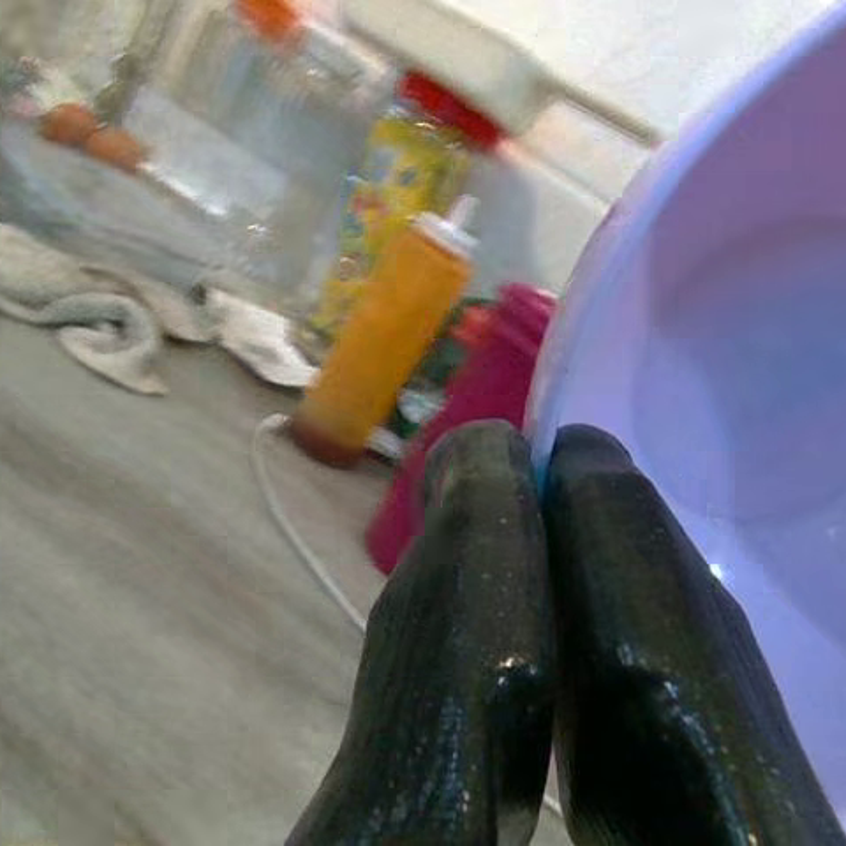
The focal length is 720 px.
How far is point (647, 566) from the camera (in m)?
0.064
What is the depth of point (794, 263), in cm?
12.3
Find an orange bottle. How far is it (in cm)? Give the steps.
Pixel: (423, 272)
Edge pixels: (312, 456), (468, 198)
Span in the image = sqrt((468 - 312)^2 + (456 - 198)^2) = 301 px
True span: about 17.9 cm
Depth = focal length * true span / span in the image = 720 * 17.9 / 301 = 42.8 cm
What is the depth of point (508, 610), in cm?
5.9
